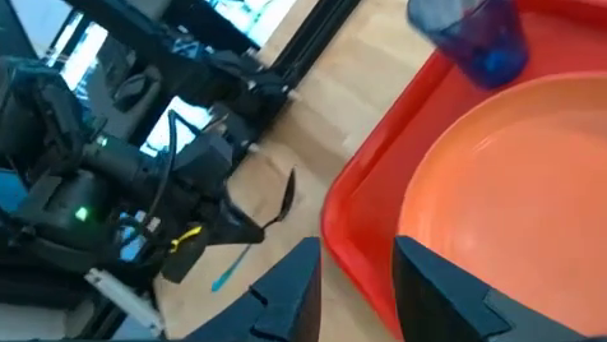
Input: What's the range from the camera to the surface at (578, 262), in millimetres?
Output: 310 millimetres
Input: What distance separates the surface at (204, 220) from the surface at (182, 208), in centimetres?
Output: 2.5 centimetres
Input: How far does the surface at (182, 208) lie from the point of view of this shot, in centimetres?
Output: 41.6 centimetres
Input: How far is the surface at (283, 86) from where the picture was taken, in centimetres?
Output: 66.9 centimetres
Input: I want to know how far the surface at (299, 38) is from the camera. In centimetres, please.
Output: 71.1 centimetres
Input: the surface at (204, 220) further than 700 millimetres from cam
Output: nope
